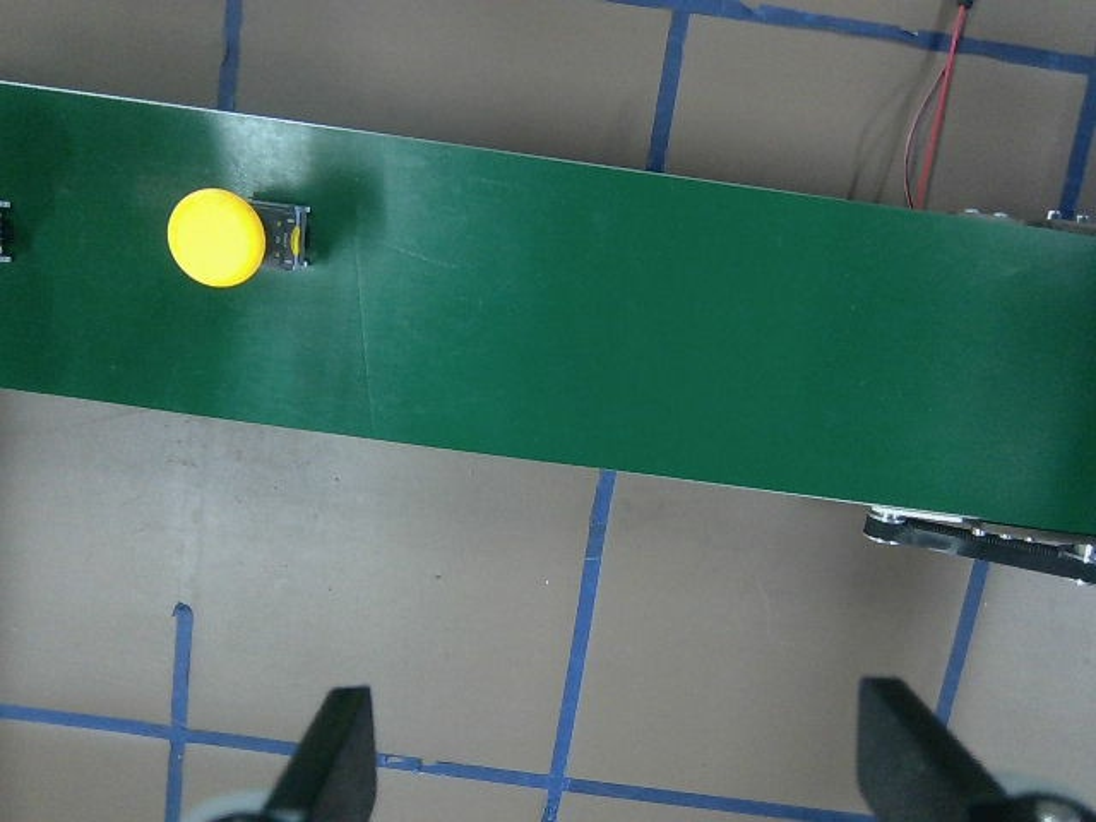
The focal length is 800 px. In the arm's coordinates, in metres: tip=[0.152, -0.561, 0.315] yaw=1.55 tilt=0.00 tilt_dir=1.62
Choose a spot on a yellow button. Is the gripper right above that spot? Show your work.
Yellow button: at (214, 230)
Spot straight below the gripper: (575, 472)
Offset right in the picture ≈ -0.154 m
Offset up in the picture ≈ 0.118 m
Picture right, in the arm's axes = (cos(yaw), sin(yaw)) = (cos(1.55), sin(1.55)) = (0.021, 1.000)
Picture up, in the arm's axes = (-sin(yaw), cos(yaw)) = (-1.000, 0.021)
Move = offset right × picture right + offset up × picture up = -0.154 × (0.021, 1.000) + 0.118 × (-1.000, 0.021) = (-0.121, -0.152) m
New position = tip + move = (0.152, -0.561) + (-0.121, -0.152) = (0.031, -0.713) m
Distance to move = √((-0.121)² + (-0.152)²) = 0.194 m
Lined up (within 0.02 m)? 0.194 ≥ 0.02, so no
